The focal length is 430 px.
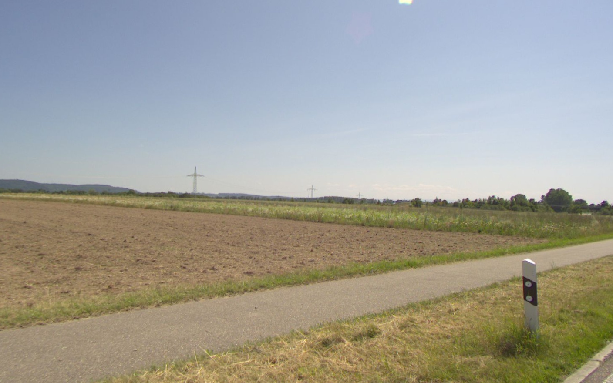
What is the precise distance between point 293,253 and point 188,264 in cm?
509

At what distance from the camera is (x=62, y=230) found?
23030 mm

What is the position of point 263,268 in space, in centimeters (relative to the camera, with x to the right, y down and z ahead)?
(-132, 225, 1294)

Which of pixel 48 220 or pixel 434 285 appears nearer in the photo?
pixel 434 285

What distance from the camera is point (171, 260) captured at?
13453 millimetres

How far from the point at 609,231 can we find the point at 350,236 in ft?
88.7

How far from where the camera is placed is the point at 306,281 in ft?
33.7

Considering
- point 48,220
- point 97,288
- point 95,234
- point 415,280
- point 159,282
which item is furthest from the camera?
point 48,220

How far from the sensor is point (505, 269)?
14051 millimetres

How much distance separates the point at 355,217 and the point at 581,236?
1805 cm

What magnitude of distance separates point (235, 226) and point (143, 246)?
15608 mm

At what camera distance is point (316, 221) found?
1706 inches

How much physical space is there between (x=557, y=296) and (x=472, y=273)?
459 cm

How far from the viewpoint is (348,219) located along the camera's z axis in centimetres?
4375

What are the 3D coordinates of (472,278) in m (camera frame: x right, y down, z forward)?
(4.33, 2.23, 11.86)

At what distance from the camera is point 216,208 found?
58.5 metres

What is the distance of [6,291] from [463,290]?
9692 mm

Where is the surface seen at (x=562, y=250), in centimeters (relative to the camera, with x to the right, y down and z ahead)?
(1226, 278, 2217)

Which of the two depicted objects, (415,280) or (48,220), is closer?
(415,280)

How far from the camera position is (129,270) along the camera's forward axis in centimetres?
1165

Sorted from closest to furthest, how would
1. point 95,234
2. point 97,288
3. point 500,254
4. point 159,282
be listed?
point 97,288 < point 159,282 < point 500,254 < point 95,234

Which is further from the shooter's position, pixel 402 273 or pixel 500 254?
pixel 500 254

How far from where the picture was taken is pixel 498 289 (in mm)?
9391
